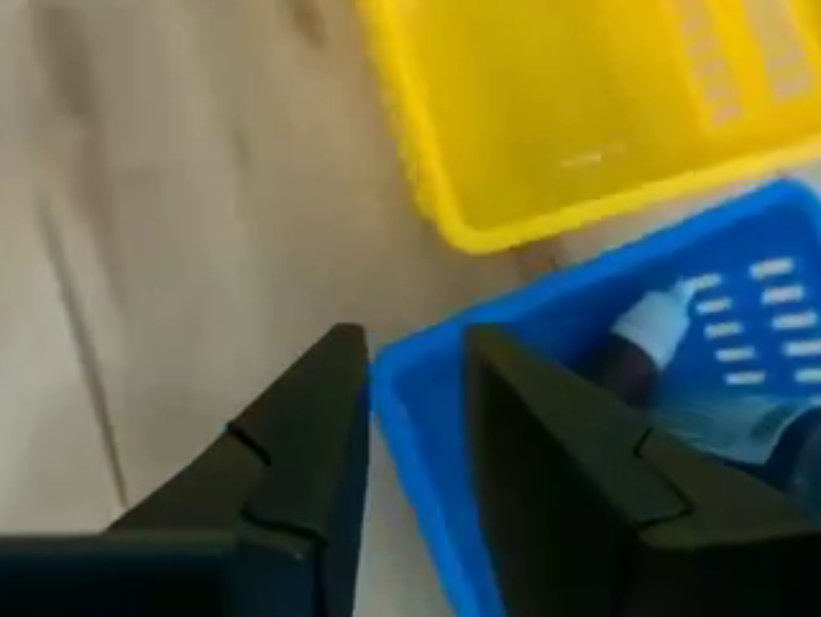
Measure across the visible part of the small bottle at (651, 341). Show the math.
True size ≈ 1.5 cm
Edge pixels: (619, 320), (670, 354)
Size in pixels = √((670 - 619)² + (354 - 320)²) = 61 px
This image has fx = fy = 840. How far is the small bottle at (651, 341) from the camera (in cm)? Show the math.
Depth = focal length · true size / size in pixels = 840 · 1.5 / 61 = 20.7 cm
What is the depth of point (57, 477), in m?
0.209
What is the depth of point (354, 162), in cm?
23.2
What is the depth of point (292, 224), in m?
0.227
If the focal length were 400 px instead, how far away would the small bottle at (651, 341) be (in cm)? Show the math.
Depth = focal length · true size / size in pixels = 400 · 1.5 / 61 = 9.8 cm
